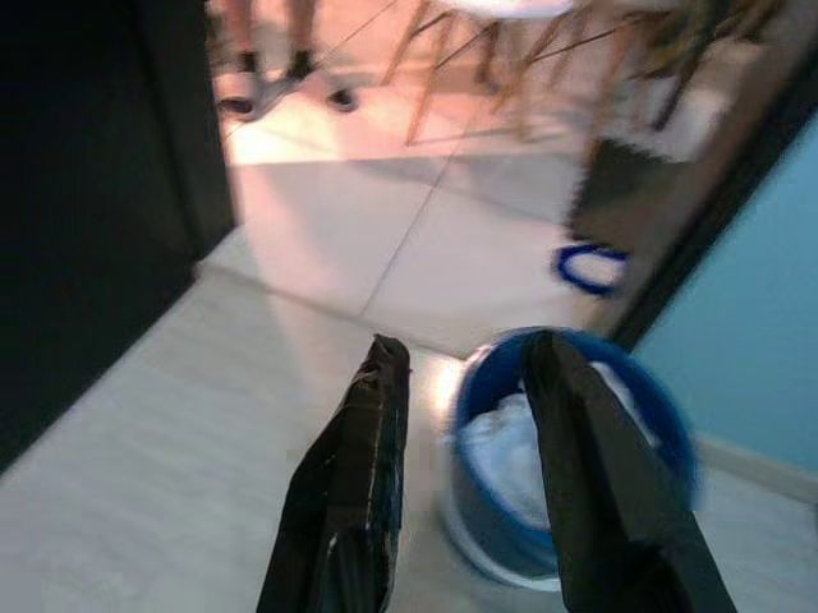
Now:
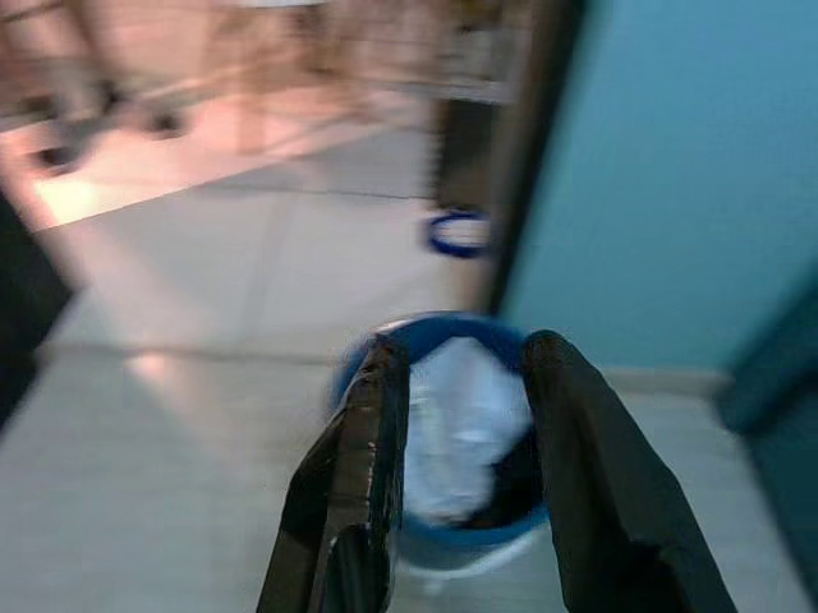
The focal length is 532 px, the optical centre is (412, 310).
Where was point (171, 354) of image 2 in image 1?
[298, 300]
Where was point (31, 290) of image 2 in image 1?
[206, 211]
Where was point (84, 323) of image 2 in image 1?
[234, 253]
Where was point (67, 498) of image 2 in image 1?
[186, 396]
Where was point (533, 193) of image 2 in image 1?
[698, 242]
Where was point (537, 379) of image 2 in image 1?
on the gripper
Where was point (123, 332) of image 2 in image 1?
[264, 270]
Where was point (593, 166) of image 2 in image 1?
[775, 230]
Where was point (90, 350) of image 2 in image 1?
[233, 277]
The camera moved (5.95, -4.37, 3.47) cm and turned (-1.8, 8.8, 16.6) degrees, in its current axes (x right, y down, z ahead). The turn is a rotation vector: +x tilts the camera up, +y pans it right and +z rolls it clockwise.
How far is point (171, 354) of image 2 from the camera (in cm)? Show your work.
In image 1: (298, 300)
Lens distortion: small
With the camera's turn undone = (298, 300) rotated by (1.8, -8.8, -16.6) degrees = (210, 329)
Shift in x = 210 - 171 = 39 px
Pixels from centre = 210 - 412 = -202 px
Depth = (focal length * move right - pixels from centre * move ahead) / shift = (532 * 5.95 - (-202) * 3.47) / 39 = (3165.4 - (-700.94)) / 39 = 3866.34 / 39 = 99.1 cm
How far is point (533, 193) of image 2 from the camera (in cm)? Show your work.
In image 1: (698, 242)
Lens distortion: small
With the camera's turn undone = (698, 242) rotated by (1.8, -8.8, -16.6) degrees = (571, 167)
Shift in x = 571 - 533 = 38 px
Pixels from centre = 571 - 412 = 159 px
Depth = (focal length * move right - pixels from centre * move ahead) / shift = (532 * 5.95 - 159 * 3.47) / 38 = (3165.4 - 551.73) / 38 = 2613.67 / 38 = 68.8 cm
